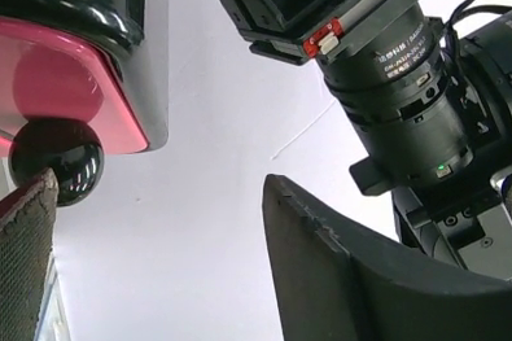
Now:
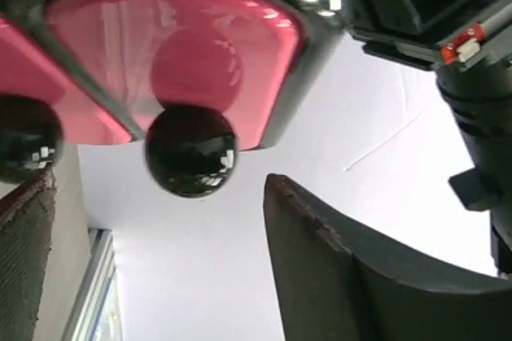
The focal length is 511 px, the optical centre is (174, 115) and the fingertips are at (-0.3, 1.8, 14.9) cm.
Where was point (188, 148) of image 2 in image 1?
[53, 158]
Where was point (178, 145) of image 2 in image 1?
[41, 157]
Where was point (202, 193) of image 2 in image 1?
[76, 199]
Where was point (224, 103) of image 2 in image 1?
[89, 113]
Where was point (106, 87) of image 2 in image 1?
out of view
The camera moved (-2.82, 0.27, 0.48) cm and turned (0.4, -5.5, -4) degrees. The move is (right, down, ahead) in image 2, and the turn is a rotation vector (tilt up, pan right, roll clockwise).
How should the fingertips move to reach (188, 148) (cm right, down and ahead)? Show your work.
Same point in image 1: (53, 158)
Lens distortion: small
Without the rotation = (53, 158) rotated by (-0.4, 5.5, 4) degrees = (101, 154)
Shift in x = 101 − 188 = -87 px
Pixels from centre = 101 − 174 = -73 px
Depth = (focal length × move right − pixels from centre × move ahead) / shift = (511 × (-2.82) − (-73) × 0.48) / (-87) = (-1441.02 − (-35.04)) / (-87) = -1405.98 / (-87) = 16.2 cm
Right of the camera = (x − centre x) × depth / focal length = (188 − 174) × 16.2 / 511 = 0.4 cm
Down from the camera = (y − centre y) × depth / focal length = (148 − 115) × 16.2 / 511 = 1.0 cm
Offset = (right, down, depth) − fingertips = (0.4, 1.0, 16.2) − (-0.3, 1.8, 14.9) = (0.7, -0.8, 1.3) cm
Between the fingers? maybe
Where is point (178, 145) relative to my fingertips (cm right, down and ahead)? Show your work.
Same point in image 1: (41, 157)
Lens distortion: small
Without the rotation = (41, 157) rotated by (-0.4, 5.5, 4) degrees = (90, 152)
Shift in x = 90 − 178 = -88 px
Pixels from centre = 90 − 174 = -84 px
Depth = (focal length × move right − pixels from centre × move ahead) / shift = (511 × (-2.82) − (-84) × 0.48) / (-88) = (-1441.02 − (-40.32)) / (-88) = -1400.7 / (-88) = 15.9 cm
Right of the camera = (x − centre x) × depth / focal length = (178 − 174) × 15.9 / 511 = 0.1 cm
Down from the camera = (y − centre y) × depth / focal length = (145 − 115) × 15.9 / 511 = 0.9 cm
Offset = (right, down, depth) − fingertips = (0.1, 0.9, 15.9) − (-0.3, 1.8, 14.9) = (0.4, -0.9, 1.0) cm
Between the fingers? maybe
